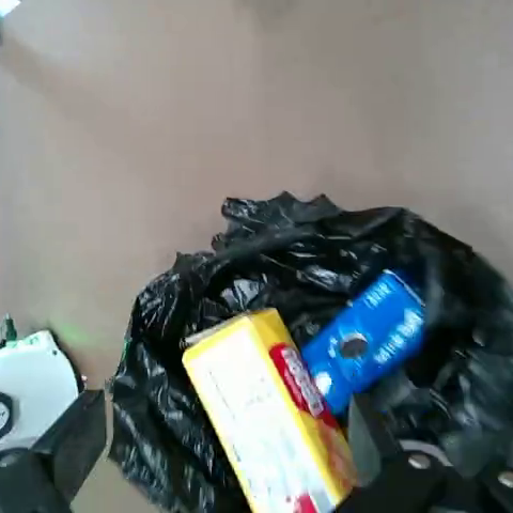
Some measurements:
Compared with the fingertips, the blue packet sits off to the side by 92 millimetres to the right.
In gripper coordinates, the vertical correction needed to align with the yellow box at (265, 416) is 89 millimetres down.
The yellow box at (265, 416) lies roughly 179 millimetres from the fingertips.
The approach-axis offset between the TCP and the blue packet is 151 millimetres.
